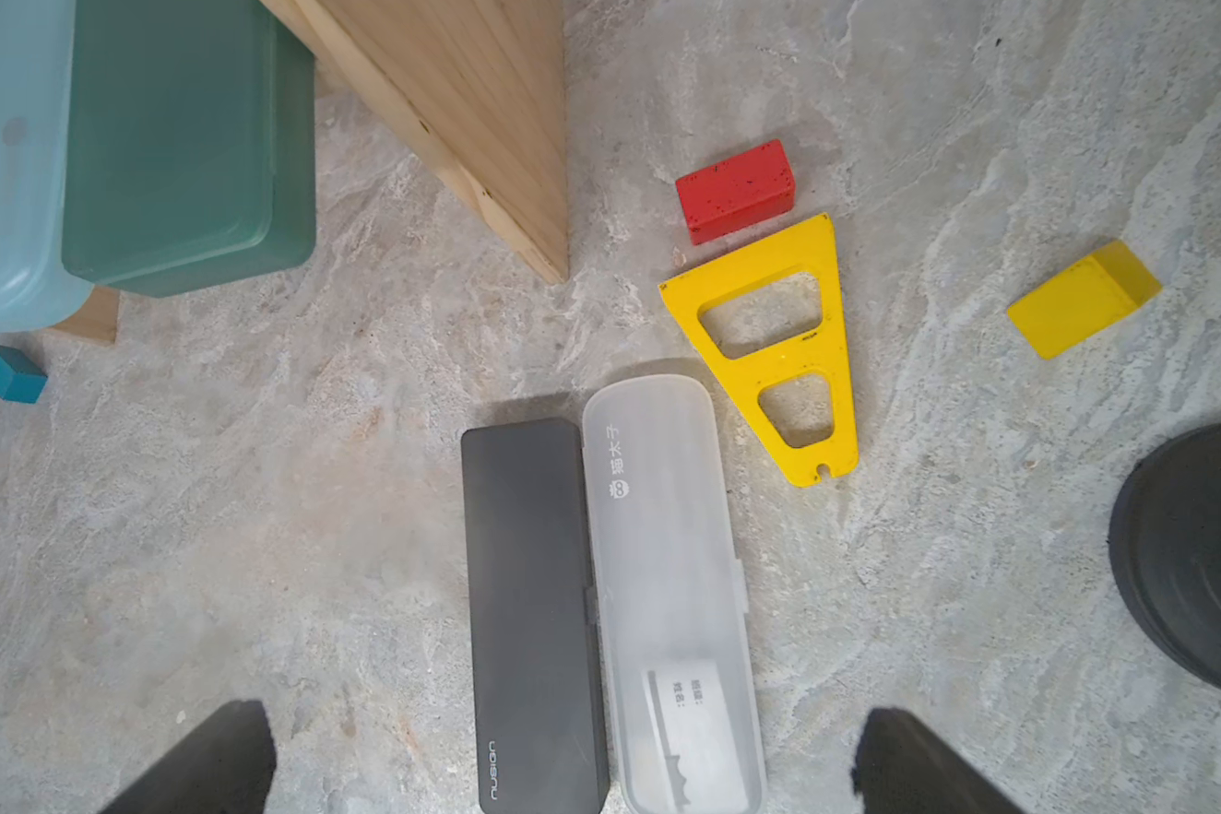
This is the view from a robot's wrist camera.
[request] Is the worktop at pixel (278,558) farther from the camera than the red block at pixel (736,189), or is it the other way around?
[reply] worktop
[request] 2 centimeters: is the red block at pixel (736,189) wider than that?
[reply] Yes.
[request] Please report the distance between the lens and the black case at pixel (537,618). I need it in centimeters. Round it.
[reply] 34
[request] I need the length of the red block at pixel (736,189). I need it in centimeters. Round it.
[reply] 6
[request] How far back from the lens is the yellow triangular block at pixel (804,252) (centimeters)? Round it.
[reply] 34
